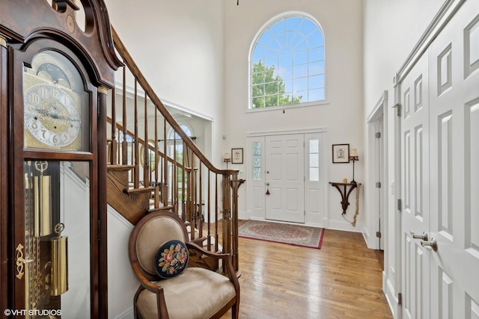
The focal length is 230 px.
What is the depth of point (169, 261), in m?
1.765
